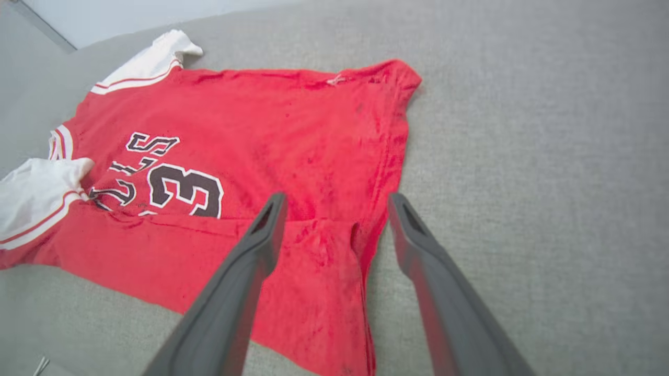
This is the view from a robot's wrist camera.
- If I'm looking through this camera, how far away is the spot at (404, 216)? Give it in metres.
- 0.091 metres
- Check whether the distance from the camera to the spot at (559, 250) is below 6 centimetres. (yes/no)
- No
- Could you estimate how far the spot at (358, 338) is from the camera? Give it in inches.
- 5.8 inches
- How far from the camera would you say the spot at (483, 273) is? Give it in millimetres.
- 157 millimetres
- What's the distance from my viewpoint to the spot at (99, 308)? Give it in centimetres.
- 21.1 centimetres
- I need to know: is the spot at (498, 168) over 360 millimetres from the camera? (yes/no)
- No
